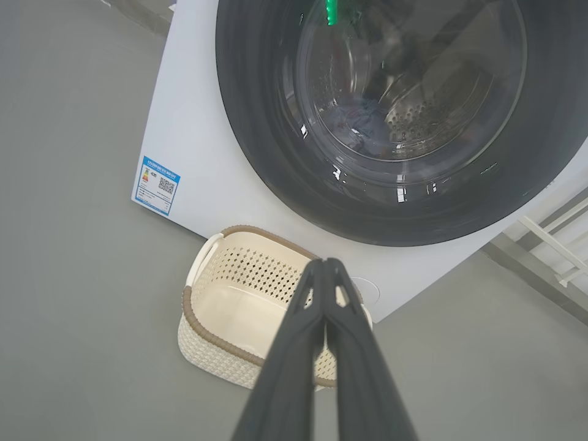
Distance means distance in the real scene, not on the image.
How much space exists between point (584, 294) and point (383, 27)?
5.262 feet

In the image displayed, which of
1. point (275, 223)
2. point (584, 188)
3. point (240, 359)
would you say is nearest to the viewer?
point (240, 359)

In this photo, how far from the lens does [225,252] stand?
1.773 feet

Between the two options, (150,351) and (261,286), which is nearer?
(150,351)

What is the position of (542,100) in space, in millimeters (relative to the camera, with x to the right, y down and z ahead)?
(296, -144, 314)

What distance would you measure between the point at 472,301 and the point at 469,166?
75.7 cm

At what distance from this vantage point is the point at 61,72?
0.75 m

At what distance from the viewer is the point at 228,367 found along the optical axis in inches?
16.12

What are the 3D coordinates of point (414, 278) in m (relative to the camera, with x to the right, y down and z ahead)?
(0.232, 0.113, 0.556)

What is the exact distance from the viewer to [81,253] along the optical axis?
503mm

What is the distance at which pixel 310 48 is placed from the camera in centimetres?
38.3

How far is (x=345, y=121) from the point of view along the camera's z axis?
1.450ft

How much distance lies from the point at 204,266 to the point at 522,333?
1117 millimetres

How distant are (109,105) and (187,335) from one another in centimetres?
63.4

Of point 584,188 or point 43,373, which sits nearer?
point 43,373

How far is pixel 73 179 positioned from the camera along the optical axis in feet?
1.91

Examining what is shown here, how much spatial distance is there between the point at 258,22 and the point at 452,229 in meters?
0.38

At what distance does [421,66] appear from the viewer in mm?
370

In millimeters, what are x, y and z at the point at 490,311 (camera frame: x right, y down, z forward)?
(686, 321, 966)

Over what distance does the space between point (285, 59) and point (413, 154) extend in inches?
8.93

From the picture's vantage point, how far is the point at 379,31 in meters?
0.36

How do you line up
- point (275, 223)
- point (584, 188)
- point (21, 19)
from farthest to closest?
point (584, 188) > point (21, 19) > point (275, 223)

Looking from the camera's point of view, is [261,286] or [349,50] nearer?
[349,50]
